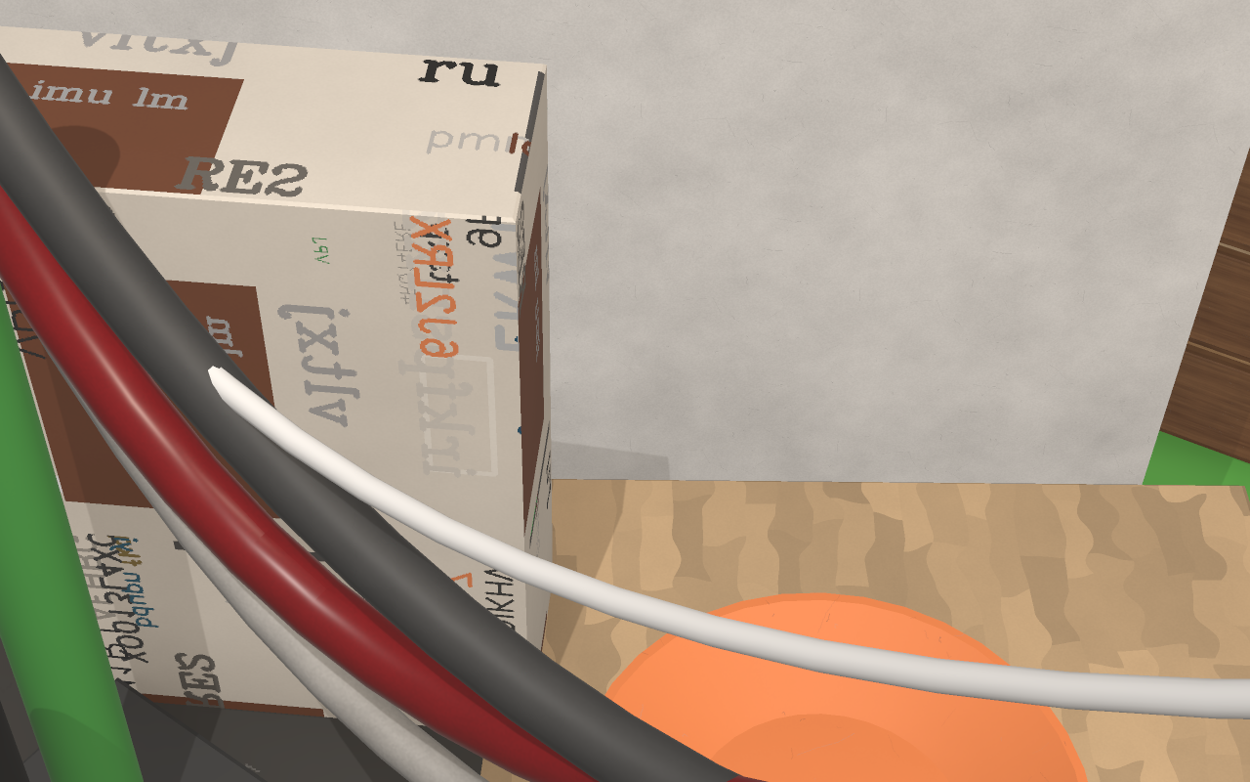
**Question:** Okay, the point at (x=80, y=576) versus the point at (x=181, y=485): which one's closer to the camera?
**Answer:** The point at (x=181, y=485).

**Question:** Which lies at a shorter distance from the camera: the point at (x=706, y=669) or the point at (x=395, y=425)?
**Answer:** That would be the point at (x=395, y=425).

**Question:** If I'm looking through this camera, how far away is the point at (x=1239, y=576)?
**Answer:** I'd estimate 659 mm.

